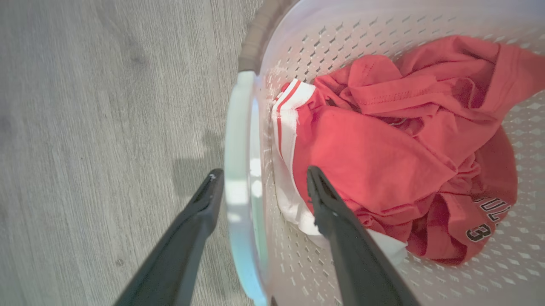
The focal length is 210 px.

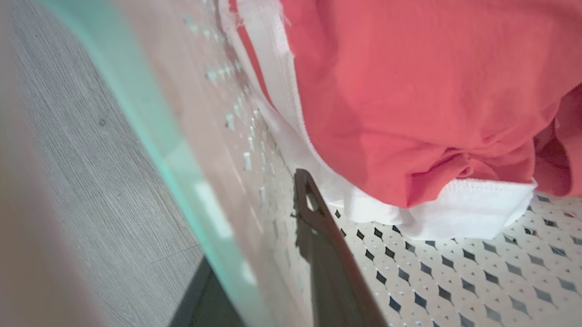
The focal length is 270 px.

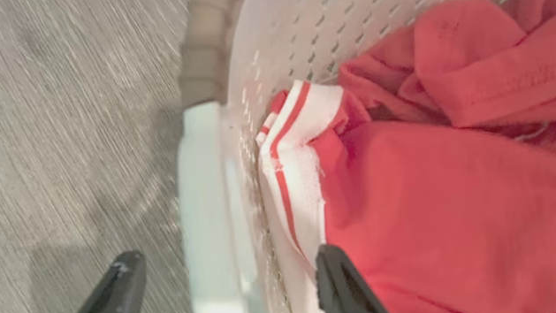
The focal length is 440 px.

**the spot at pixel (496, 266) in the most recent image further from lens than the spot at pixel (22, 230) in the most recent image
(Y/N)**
N

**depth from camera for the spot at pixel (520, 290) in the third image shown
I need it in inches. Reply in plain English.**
The spot at pixel (520, 290) in the third image shown is at a depth of 6.9 in.

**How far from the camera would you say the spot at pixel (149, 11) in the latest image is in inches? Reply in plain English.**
The spot at pixel (149, 11) in the latest image lies at roughly 10.2 in from the camera.

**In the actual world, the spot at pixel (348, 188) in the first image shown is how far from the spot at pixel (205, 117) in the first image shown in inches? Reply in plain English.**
The spot at pixel (348, 188) in the first image shown and the spot at pixel (205, 117) in the first image shown sit about 7.2 in from each other.

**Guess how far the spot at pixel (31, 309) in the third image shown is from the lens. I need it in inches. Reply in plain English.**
In camera coordinates, the spot at pixel (31, 309) in the third image shown has a depth of 9.4 in.

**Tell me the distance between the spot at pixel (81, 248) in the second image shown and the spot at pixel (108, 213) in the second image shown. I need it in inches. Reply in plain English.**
Taking depth into account, the spot at pixel (81, 248) in the second image shown and the spot at pixel (108, 213) in the second image shown are 3.4 in apart.

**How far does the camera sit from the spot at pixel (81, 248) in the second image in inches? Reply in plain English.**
The depth of the spot at pixel (81, 248) in the second image is 17.2 in.

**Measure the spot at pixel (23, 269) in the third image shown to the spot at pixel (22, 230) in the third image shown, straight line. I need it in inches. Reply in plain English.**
Straight-line distance, the spot at pixel (23, 269) in the third image shown to the spot at pixel (22, 230) in the third image shown: 0.9 in.

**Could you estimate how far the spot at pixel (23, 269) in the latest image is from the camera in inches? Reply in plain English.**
Along the camera's viewing axis, the spot at pixel (23, 269) in the latest image is 9.5 in out.

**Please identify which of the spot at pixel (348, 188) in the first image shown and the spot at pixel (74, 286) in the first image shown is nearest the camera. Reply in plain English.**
Comparing the spot at pixel (348, 188) in the first image shown and the spot at pixel (74, 286) in the first image shown, the smaller distance from the camera belongs to the spot at pixel (348, 188) in the first image shown.

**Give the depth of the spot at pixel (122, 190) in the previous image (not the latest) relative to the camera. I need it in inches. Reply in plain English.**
Looking through the camera, the spot at pixel (122, 190) in the previous image (not the latest) is about 16.1 in away.

